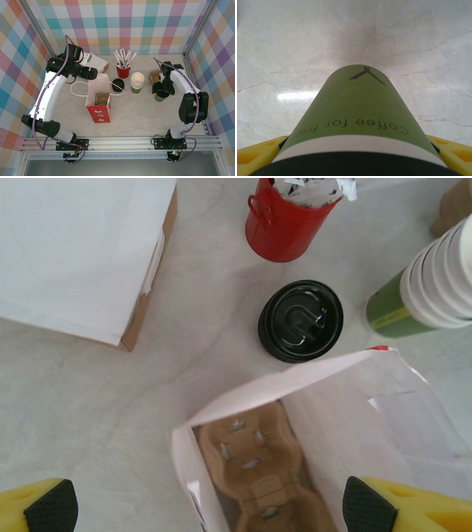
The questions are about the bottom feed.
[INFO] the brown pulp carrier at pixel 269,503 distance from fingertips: 274 millimeters
